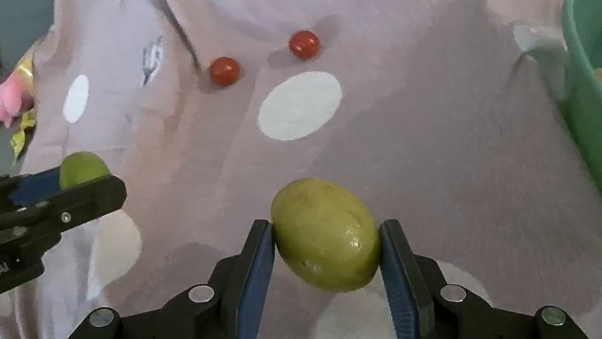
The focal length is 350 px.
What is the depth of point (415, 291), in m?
0.077
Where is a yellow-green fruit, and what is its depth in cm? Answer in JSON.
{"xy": [323, 230], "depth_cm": 10.7}
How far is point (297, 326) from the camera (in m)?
0.128
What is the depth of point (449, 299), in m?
0.074
